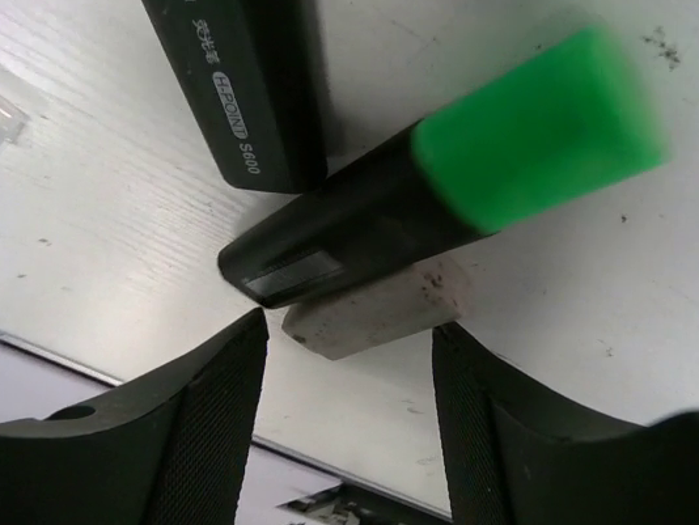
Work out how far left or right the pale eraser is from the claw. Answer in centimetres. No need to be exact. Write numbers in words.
Right by one centimetre

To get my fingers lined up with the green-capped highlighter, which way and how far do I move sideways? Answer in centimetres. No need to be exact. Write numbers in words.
Right by two centimetres

